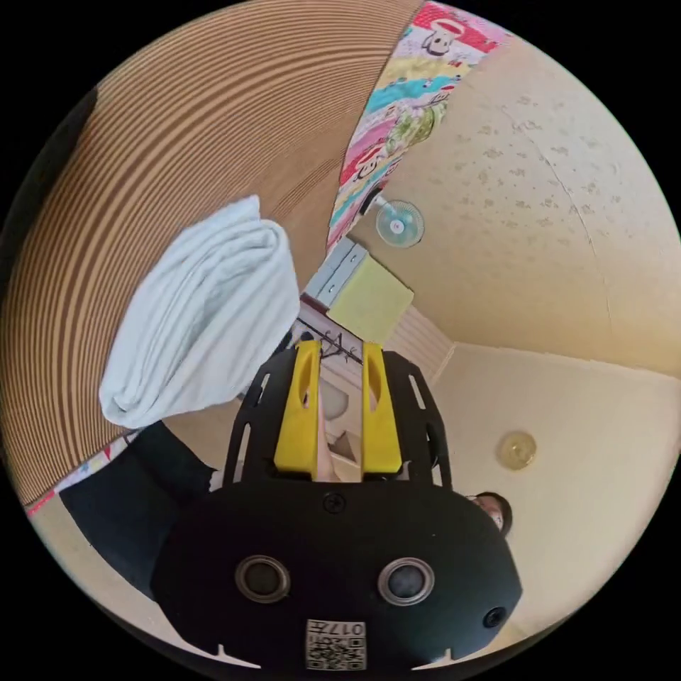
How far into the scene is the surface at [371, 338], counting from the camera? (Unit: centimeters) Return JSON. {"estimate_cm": 256.3}
